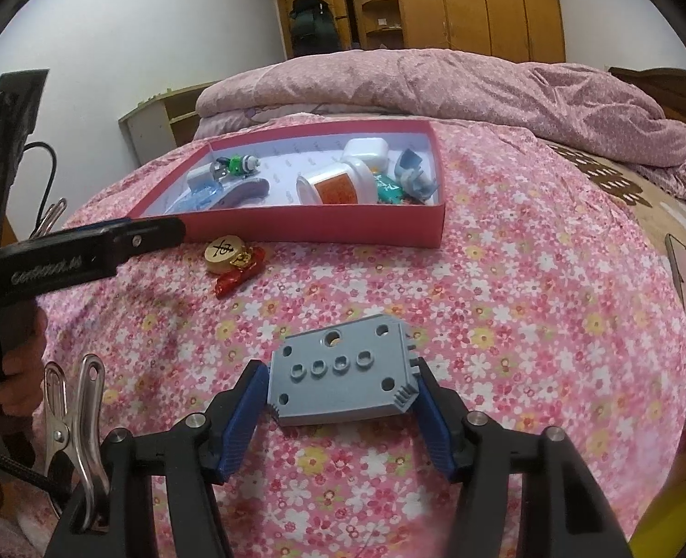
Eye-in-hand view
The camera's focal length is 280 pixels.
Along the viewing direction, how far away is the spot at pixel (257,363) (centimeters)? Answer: 10.9 centimeters
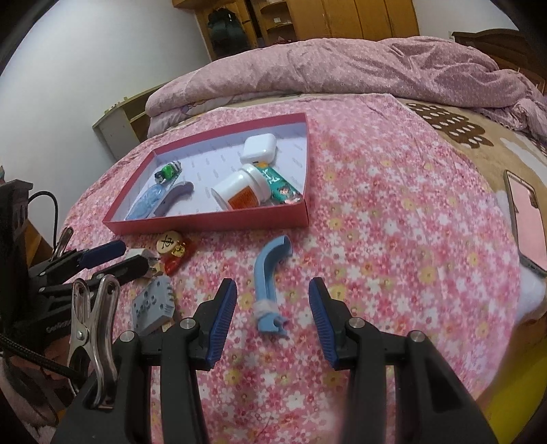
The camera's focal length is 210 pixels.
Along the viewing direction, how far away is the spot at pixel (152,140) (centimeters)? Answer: 53.5 centimeters
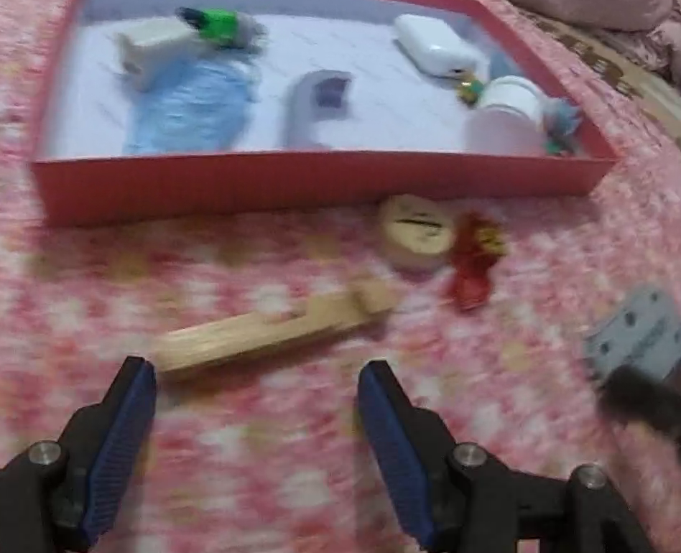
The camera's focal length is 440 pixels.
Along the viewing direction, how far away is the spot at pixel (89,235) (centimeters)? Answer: 13.0 centimeters
